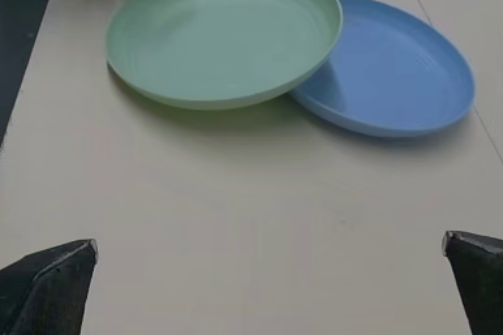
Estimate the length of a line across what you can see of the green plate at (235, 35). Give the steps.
Real size ≈ 18.7 cm
Endpoints: (107, 35), (338, 35)
Size in pixels = 338 - 107 = 231 px
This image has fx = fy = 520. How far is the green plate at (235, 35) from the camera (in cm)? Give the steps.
Depth = focal length × real size / size in pixels = 520 × 18.7 / 231 = 42.1 cm
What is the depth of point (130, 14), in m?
0.447
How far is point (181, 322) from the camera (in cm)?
29.6
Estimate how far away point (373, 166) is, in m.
0.404
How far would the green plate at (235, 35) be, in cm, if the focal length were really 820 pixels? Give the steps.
Depth = focal length × real size / size in pixels = 820 × 18.7 / 231 = 66.4 cm
